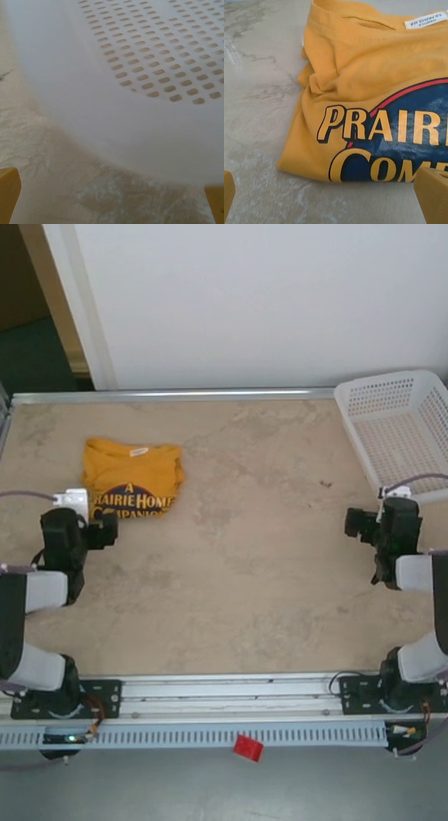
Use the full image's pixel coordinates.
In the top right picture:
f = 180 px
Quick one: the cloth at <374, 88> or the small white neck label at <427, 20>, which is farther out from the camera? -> the small white neck label
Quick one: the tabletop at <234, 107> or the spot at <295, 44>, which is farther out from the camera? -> the spot at <295, 44>
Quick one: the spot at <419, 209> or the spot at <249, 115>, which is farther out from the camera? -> the spot at <249, 115>
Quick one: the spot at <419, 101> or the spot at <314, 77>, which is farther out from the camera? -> the spot at <314, 77>
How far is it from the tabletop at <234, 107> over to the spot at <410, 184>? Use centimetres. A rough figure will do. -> 19 centimeters
